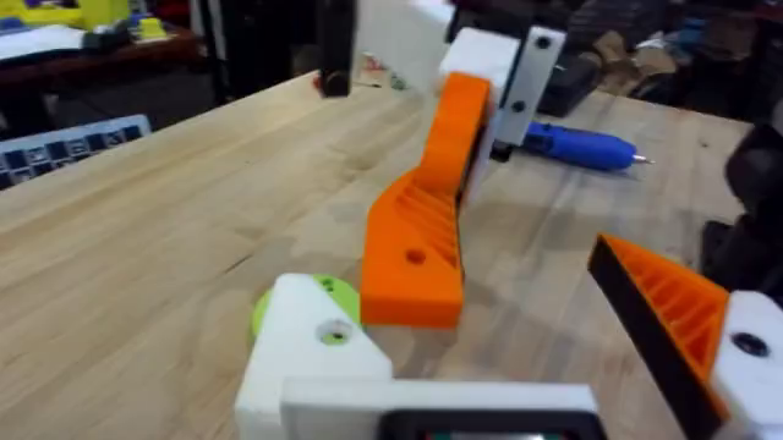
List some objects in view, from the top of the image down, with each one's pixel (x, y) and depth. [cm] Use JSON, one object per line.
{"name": "yellow plastic object", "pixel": [151, 28], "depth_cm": 145.0}
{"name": "blue electric screwdriver", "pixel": [596, 150], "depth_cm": 58.5}
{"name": "keyboard", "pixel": [23, 159], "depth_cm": 130.1}
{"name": "lime green round object", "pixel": [341, 292], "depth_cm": 37.4}

